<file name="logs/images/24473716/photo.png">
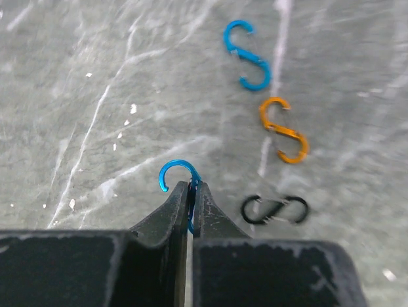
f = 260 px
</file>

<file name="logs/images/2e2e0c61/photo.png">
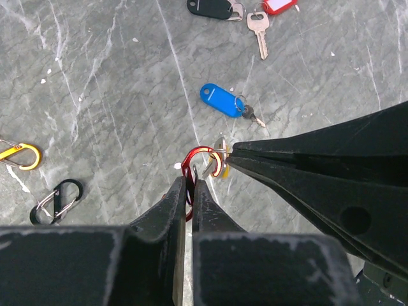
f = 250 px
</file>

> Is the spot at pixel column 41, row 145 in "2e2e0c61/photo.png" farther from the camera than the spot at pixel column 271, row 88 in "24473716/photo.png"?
yes
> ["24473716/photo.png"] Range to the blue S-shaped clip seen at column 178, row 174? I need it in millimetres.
190
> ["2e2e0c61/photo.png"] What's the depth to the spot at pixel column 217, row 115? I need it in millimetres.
257
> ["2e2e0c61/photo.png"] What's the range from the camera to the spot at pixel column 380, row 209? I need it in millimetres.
66
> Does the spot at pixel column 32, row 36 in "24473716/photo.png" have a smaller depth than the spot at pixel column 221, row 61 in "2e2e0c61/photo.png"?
yes
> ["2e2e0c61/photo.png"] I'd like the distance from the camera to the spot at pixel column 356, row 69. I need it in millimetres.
296
